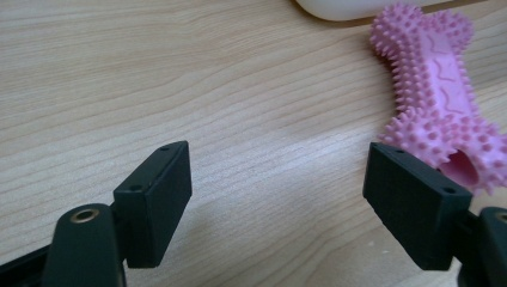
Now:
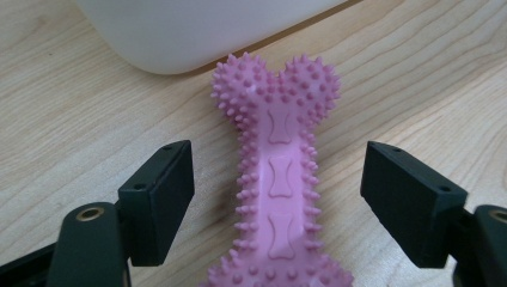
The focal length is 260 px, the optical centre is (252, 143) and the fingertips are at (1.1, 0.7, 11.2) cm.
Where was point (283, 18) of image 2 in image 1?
out of view
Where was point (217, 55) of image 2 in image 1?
[367, 12]
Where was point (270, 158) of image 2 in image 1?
[435, 58]
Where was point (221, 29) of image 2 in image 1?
out of view
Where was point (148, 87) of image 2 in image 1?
[309, 28]
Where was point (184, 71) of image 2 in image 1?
[341, 19]
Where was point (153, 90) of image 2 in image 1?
[312, 30]
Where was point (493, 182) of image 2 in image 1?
out of view
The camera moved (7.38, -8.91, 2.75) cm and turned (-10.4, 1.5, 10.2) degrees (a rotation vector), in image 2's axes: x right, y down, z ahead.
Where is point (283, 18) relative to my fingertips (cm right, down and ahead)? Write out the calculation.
Same point in image 1: out of view, so can't triangulate
Depth ~ 13.4 cm
Right of the camera = (x - centre x) * depth / focal length = (283 - 252) * 13.4 / 260 = 1.6 cm
Down from the camera = (y - centre y) * depth / focal length = (18 - 143) * 13.4 / 260 = -6.4 cm
Offset = (right, down, depth) - fingertips = (1.6, -6.4, 13.4) - (1.1, 0.7, 11.2) = (0.5, -7.1, 2.2) cm
Would the fingertips close on that exact spot? no
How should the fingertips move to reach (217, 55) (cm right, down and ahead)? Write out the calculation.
Same point in image 1: (367, 12)
Lens distortion: small
With the camera's turn undone = (367, 12) rotated by (10.4, -1.5, -10.2) degrees = (341, -73)
Shift in y = -73 - 55 = -128 px
Pixels from centre = -73 - 143 = -216 px
Depth = (focal length * move down - pixels from centre * move ahead) / shift = (260 * (-8.91) - (-216) * 2.75) / (-128) = (-2316.6 - (-594)) / (-128) = -1722.6 / (-128) = 13.5 cm
Right of the camera = (x - centre x) * depth / focal length = (217 - 252) * 13.5 / 260 = -1.8 cm
Down from the camera = (y - centre y) * depth / focal length = (55 - 143) * 13.5 / 260 = -4.6 cm
Offset = (right, down, depth) - fingertips = (-1.8, -4.6, 13.5) - (1.1, 0.7, 11.2) = (-2.9, -5.3, 2.3) cm
Would the fingertips close on that exact spot? no
